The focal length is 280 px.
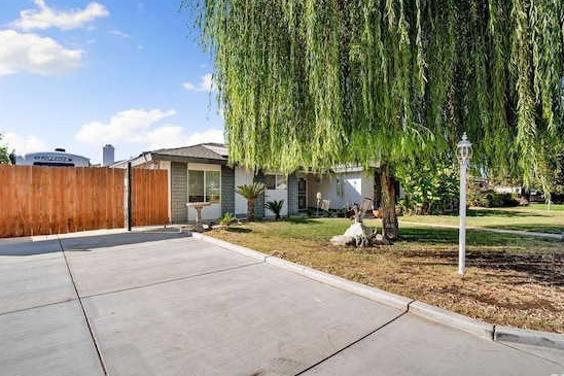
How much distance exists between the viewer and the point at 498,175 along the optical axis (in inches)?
229

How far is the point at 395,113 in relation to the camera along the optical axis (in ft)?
15.8

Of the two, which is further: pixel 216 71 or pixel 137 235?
pixel 137 235

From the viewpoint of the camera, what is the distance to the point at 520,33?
3.87 metres

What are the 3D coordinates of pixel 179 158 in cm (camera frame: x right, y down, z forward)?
(-403, -115, 1103)

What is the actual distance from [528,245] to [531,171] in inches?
169

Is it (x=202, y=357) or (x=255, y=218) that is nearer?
(x=202, y=357)

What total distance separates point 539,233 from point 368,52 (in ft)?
30.8

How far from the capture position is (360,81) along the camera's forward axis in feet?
15.9

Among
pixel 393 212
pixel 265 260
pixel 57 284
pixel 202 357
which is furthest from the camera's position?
pixel 393 212

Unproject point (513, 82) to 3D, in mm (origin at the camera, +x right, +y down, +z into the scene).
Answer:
(3424, -1548, 4276)

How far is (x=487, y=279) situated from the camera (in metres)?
4.41

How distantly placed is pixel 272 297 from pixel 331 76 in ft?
12.0

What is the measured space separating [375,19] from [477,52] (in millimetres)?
1682

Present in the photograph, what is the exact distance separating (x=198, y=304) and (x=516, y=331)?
11.3 ft

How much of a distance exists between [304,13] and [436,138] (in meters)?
3.16

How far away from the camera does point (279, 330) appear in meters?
2.88

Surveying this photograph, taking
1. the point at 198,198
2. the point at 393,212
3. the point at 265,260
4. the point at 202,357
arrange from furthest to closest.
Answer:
the point at 198,198 > the point at 393,212 > the point at 265,260 > the point at 202,357

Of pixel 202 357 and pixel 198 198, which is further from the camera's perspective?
pixel 198 198

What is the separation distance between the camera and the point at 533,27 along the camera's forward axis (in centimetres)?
378

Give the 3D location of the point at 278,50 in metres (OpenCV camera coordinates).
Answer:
(-0.08, -2.68, 5.65)

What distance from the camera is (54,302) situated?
357cm

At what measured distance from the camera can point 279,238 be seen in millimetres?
8121
